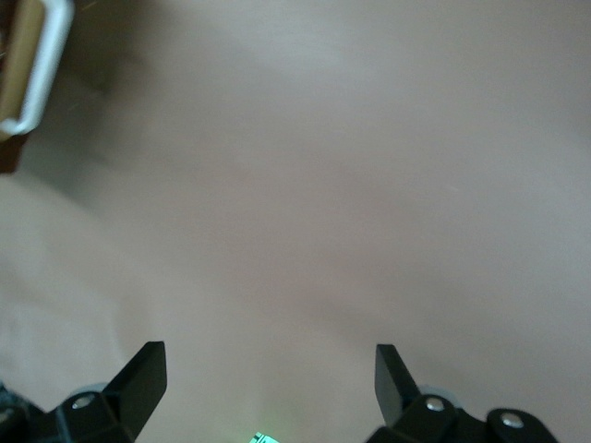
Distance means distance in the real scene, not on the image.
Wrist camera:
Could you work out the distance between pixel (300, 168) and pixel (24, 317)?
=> 24.7 inches
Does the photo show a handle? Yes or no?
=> yes
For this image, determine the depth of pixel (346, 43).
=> 18.5 inches
